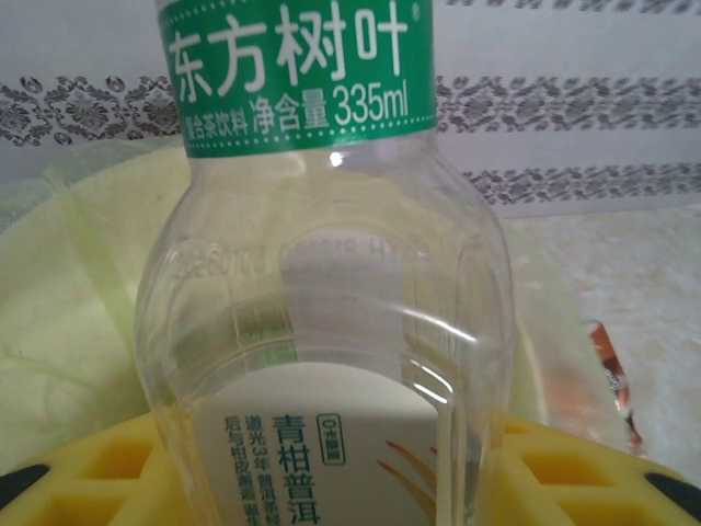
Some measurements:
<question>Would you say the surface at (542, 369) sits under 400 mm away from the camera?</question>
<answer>Yes</answer>
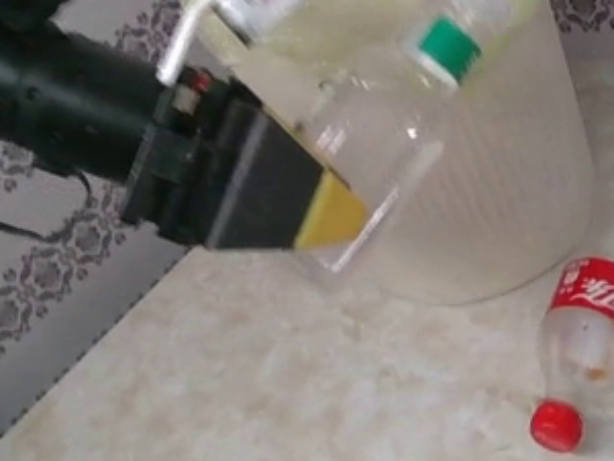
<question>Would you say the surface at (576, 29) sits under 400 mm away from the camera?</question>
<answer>No</answer>
